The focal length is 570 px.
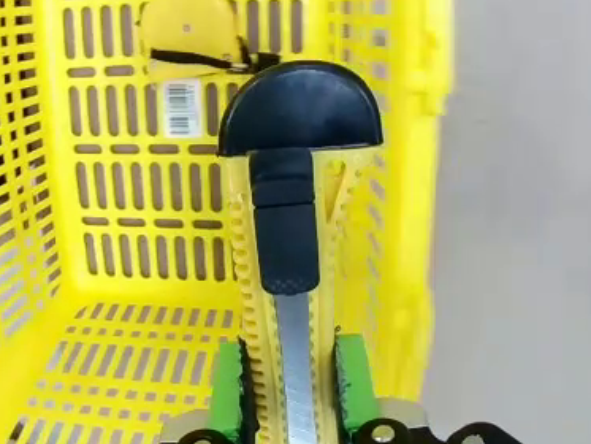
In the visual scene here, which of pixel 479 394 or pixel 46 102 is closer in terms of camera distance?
pixel 46 102

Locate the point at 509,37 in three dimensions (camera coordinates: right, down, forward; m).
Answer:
(0.143, -0.120, 0.348)

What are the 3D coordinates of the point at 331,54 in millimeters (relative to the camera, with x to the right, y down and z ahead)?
(23, -101, 339)

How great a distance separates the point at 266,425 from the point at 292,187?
0.214 ft

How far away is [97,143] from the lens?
0.38 meters

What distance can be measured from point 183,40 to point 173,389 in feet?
0.69

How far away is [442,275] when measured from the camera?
0.41 meters

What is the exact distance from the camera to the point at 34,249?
358 millimetres

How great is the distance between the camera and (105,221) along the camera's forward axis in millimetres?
398

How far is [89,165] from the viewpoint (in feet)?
1.24

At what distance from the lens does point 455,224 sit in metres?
0.40

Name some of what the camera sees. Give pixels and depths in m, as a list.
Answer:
- tape measure [194, 29]: 0.328 m
- knife [290, 271]: 0.125 m

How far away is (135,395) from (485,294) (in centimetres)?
26.0

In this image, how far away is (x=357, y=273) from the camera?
27.6cm

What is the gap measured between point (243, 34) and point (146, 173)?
0.377 feet

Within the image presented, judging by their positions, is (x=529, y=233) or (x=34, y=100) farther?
(x=529, y=233)

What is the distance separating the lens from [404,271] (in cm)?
20.7

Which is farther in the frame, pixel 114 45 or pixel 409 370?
pixel 114 45
